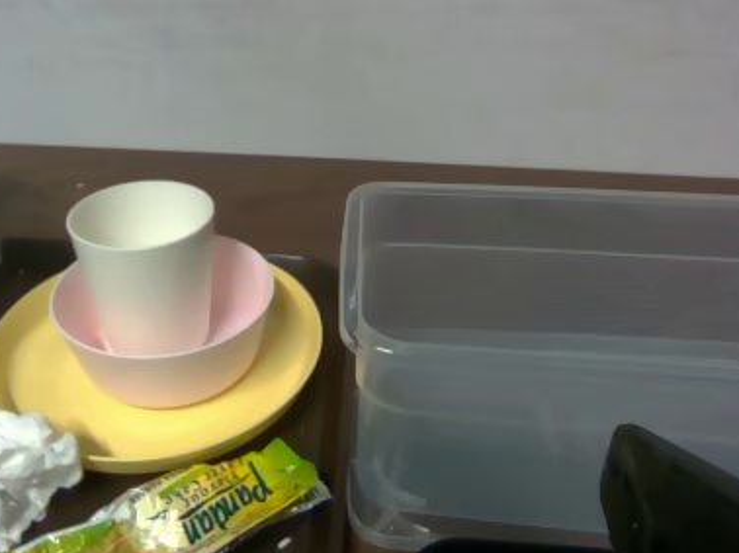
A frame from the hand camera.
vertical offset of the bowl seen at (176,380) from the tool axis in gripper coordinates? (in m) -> 0.113 m down
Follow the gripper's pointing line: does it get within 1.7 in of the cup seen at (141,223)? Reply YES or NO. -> NO
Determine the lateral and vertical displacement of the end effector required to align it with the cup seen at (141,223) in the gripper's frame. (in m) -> 0.076 m to the left, then 0.059 m down
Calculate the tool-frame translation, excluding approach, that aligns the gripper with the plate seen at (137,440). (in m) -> 0.069 m to the left, then 0.140 m down
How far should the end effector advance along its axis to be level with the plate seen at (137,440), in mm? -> 170 mm
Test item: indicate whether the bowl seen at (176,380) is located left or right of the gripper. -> left
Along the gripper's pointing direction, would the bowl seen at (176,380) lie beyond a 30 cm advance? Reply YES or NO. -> NO
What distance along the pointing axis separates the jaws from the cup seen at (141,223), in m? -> 0.251 m
